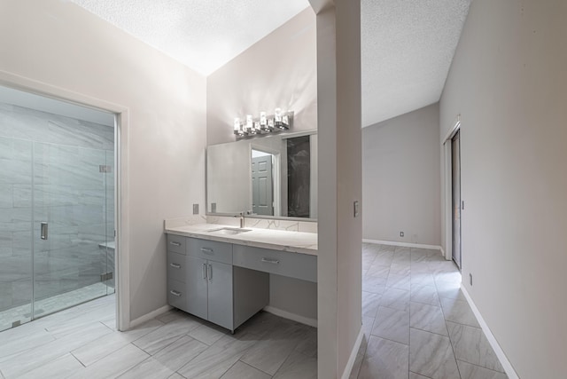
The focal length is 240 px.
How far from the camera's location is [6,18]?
1.55 metres

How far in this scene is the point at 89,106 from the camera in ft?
6.50

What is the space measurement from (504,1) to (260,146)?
6.95 ft

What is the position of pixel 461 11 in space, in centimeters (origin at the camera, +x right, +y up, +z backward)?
(181, 182, -243)

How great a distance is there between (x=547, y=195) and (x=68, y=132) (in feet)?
14.9

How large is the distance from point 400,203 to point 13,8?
5.77 metres

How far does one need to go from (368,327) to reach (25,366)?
8.77ft

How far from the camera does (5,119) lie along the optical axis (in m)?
2.57

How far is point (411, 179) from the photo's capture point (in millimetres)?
5012

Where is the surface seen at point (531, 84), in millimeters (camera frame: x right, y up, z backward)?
(1370, 579, -1319)

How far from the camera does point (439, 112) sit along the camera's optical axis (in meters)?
4.64

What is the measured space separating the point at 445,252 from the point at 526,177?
338 centimetres

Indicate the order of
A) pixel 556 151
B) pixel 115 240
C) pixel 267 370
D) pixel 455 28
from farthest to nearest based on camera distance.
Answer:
pixel 455 28
pixel 115 240
pixel 267 370
pixel 556 151

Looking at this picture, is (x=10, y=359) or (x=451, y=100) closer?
(x=10, y=359)

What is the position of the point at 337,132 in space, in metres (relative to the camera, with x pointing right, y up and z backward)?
(0.30, 0.32, -1.33)

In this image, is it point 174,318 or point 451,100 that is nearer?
point 174,318

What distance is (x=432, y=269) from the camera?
3.66 meters

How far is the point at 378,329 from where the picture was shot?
2.14m

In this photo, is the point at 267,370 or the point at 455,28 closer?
the point at 267,370

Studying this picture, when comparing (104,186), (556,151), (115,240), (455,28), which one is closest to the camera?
(556,151)

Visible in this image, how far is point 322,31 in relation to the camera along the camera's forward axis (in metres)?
1.34

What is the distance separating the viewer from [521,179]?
144cm

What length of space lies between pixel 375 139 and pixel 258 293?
4376mm
